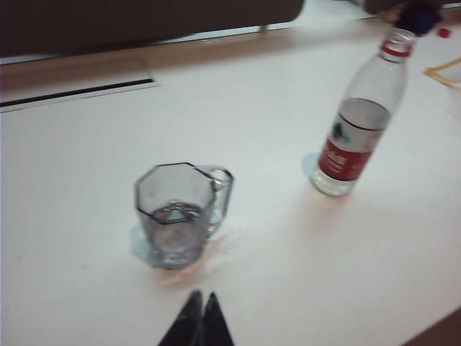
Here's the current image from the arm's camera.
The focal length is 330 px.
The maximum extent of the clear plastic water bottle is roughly 23 cm.
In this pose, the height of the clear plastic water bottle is 22 cm.
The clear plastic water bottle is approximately 6 cm in width.
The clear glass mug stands 10 cm high.
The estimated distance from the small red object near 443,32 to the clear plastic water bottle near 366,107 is 77 cm.
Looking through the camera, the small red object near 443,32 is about 92 cm away.
